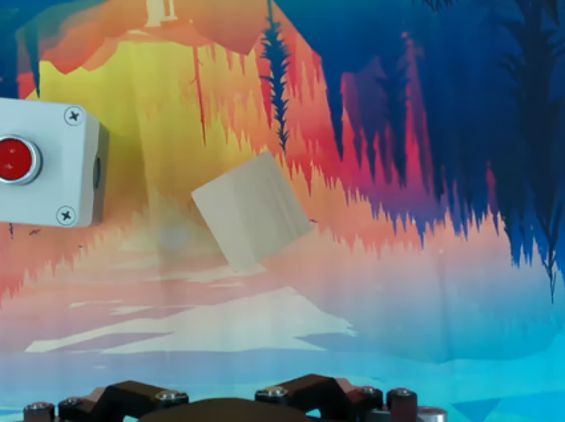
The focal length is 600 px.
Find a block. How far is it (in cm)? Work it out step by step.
Pixel: (257, 220)
Edges: (229, 172), (275, 253)
Apparent size = sqrt((275 - 229)**2 + (253 - 172)**2) = 93 px
True size ~ 6.0 cm
Distance from the camera = focal length * true size / apparent size = 600 * 6.0 / 93 = 38.7 cm
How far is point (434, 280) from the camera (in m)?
0.45
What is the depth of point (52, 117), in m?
0.36
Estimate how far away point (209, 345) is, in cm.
44.4
